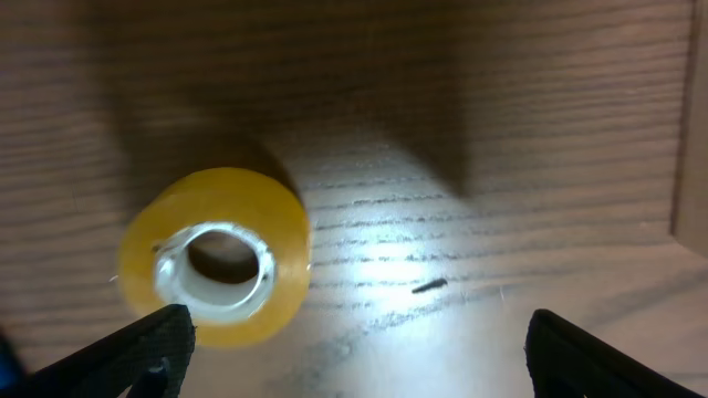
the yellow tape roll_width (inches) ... 2.1
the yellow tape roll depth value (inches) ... 3.8
